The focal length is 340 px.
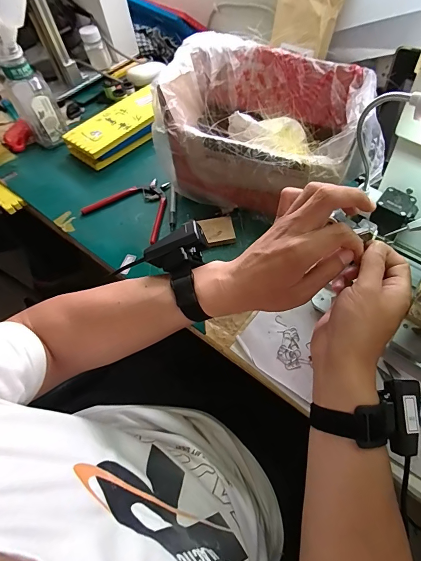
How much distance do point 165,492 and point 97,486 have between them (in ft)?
0.300

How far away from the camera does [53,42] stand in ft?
2.358

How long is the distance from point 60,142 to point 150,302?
455 mm

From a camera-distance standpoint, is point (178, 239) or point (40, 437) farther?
point (178, 239)

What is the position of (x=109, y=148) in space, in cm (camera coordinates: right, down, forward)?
(-16.5, -22.5, 64.3)

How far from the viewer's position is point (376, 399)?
10.54 inches

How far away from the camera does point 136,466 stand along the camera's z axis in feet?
1.188

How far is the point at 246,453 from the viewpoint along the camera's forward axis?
462mm

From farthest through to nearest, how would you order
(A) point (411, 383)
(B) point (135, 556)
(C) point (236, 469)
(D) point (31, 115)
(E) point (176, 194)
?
(D) point (31, 115)
(E) point (176, 194)
(C) point (236, 469)
(A) point (411, 383)
(B) point (135, 556)

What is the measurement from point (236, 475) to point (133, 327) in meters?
0.249

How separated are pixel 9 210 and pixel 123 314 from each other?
0.337 m

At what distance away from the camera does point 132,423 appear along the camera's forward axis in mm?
457

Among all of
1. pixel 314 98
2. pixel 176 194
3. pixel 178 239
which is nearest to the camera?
pixel 178 239

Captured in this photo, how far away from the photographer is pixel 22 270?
901 millimetres

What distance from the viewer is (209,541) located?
0.323 m

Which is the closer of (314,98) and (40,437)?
(40,437)

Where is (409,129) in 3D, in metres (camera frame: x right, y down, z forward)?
(0.214, -0.160, 0.340)

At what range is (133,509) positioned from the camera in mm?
299

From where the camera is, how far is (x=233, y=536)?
33.9 cm

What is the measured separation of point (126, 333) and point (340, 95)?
45.3 cm

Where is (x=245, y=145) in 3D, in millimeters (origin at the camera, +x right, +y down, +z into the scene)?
(53, -180, 470)

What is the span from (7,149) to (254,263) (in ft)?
1.810

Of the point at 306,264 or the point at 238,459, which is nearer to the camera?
the point at 306,264
